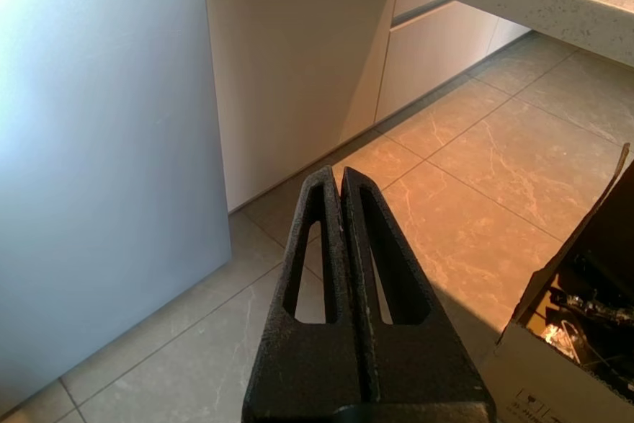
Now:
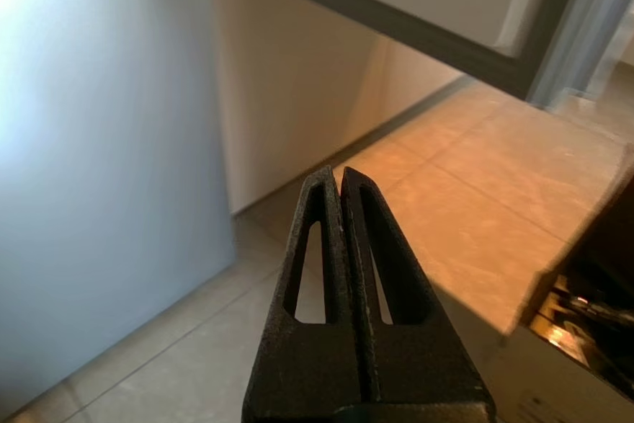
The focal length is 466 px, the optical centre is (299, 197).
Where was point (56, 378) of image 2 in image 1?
[51, 377]
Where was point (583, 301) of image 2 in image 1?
[577, 299]
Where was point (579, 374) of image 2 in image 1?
[573, 372]
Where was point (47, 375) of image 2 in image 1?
[43, 373]
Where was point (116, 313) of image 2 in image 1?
[112, 311]
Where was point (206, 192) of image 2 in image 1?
[202, 190]
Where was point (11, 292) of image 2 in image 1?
[6, 291]
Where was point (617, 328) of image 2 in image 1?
[610, 327]
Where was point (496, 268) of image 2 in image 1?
[491, 267]
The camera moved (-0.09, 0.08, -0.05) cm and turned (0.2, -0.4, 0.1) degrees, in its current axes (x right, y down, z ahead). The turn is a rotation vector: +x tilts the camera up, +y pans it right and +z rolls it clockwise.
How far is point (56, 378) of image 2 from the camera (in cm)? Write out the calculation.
Match in image 1: (51, 377)
Lens distortion: small
With the camera's turn undone = (51, 377) rotated by (-0.2, 0.4, -0.1) degrees = (55, 379)
Disparity in x = 55 - 56 = -1 px, too small to triangulate
Depth by eye ≈ 95.4 cm
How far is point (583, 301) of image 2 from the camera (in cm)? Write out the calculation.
Match in image 1: (577, 299)
Lens distortion: small
With the camera's turn undone = (577, 299) rotated by (-0.2, 0.4, -0.1) degrees = (582, 301)
Disparity in x = 582 - 583 = -1 px, too small to triangulate
Depth by eye ≈ 102.7 cm
